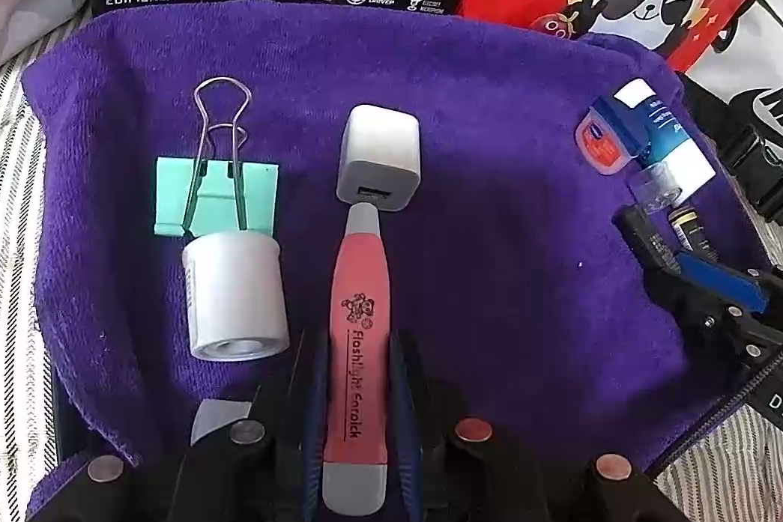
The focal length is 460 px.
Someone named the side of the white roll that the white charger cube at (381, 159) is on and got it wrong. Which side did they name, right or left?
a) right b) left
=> b) left
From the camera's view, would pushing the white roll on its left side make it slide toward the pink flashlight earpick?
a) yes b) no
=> a) yes
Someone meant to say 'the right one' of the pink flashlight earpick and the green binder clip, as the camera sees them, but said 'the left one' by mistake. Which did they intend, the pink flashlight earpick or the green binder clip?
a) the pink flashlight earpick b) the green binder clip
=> a) the pink flashlight earpick
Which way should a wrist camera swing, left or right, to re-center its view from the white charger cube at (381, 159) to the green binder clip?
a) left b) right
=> a) left
